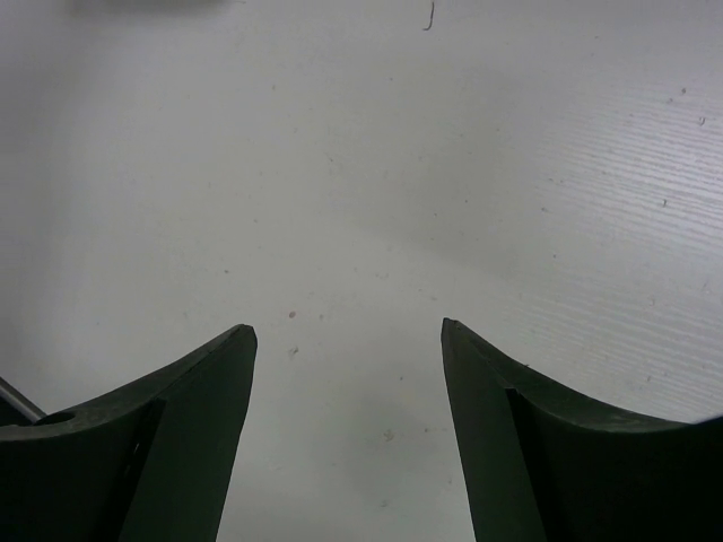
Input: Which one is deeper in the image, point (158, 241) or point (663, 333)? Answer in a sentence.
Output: The more distant is point (158, 241).
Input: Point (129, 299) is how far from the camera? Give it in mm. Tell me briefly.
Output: Estimated at 401 millimetres.
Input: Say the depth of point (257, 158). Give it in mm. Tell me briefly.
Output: Around 344 millimetres.
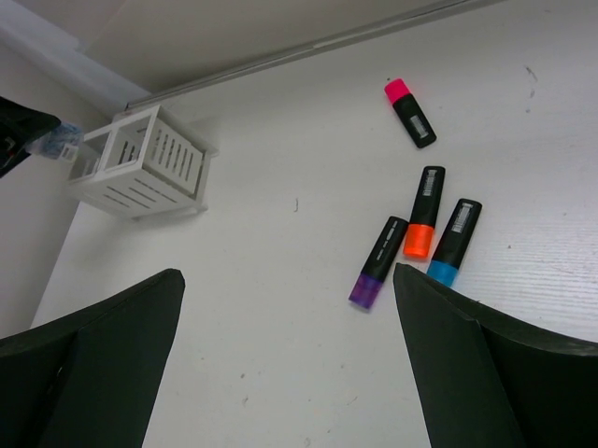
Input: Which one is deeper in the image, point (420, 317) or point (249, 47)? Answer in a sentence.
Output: The more distant is point (249, 47).
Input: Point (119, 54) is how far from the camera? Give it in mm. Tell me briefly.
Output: Estimated at 776 millimetres.
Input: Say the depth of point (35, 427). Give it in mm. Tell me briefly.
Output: Around 67 millimetres.
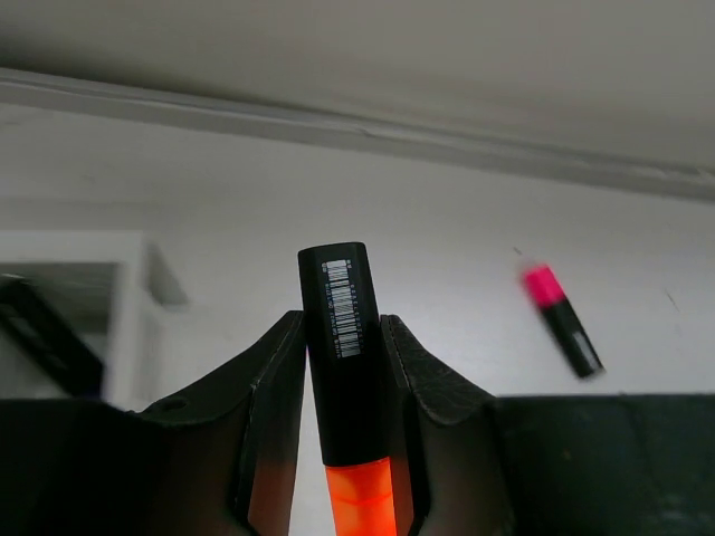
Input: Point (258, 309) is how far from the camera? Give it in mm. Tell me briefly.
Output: Estimated at 348 millimetres.
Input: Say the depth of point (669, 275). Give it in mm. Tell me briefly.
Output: Around 439 millimetres.
